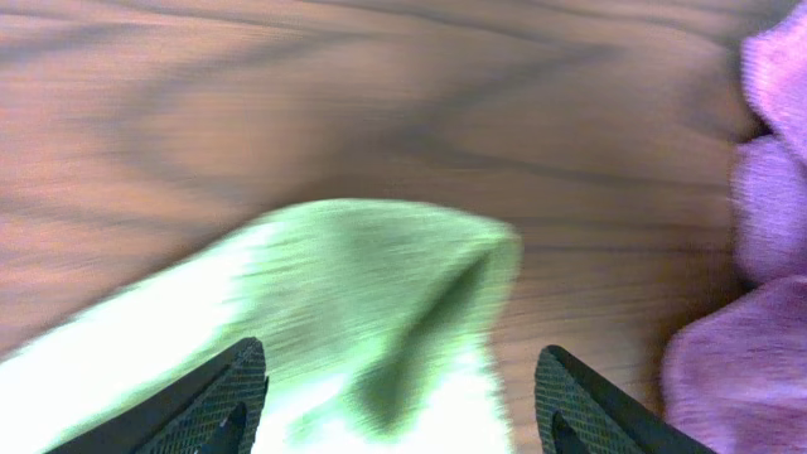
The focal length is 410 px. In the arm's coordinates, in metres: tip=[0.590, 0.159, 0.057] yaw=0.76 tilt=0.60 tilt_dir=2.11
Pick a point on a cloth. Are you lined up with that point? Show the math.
Cloth: pixel (362, 283)
Spot straight below the gripper: (377, 343)
Gap right in the picture: about -0.006 m
Gap up in the picture: about 0.022 m
Picture right, in the arm's axes = (cos(yaw), sin(yaw)) = (cos(0.76), sin(0.76)) = (0.725, 0.689)
Picture up, in the arm's axes = (-sin(yaw), cos(yaw)) = (-0.689, 0.725)
Move = gap right * picture right + gap up * picture up = -0.006 * (0.725, 0.689) + 0.022 * (-0.689, 0.725) = (-0.020, 0.012) m
Target = tip + move = (0.590, 0.159) + (-0.020, 0.012) = (0.570, 0.171) m
Distance to move = sqrt((-0.020)^2 + 0.012^2) = 0.023 m
Lined up (within 0.02 m)? 0.023 >= 0.02, so no
